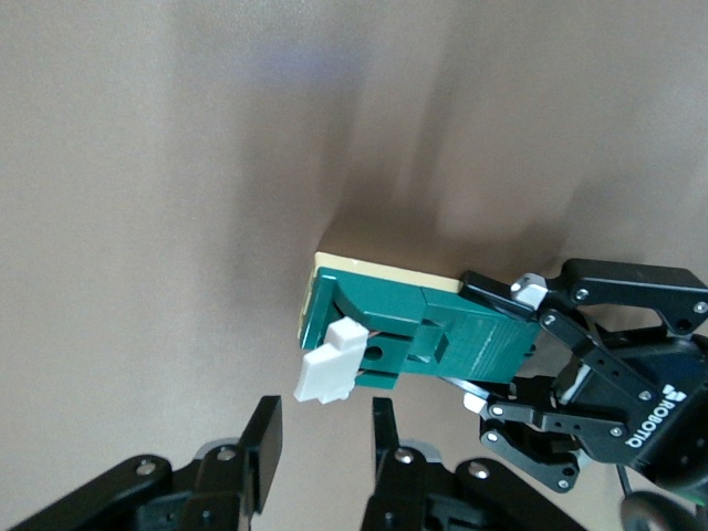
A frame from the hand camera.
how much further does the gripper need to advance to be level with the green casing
That'd be 4.4 cm.
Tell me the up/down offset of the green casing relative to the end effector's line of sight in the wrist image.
2.4 cm up relative to the gripper axis.
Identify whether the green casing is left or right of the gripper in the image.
Right, no doubt.
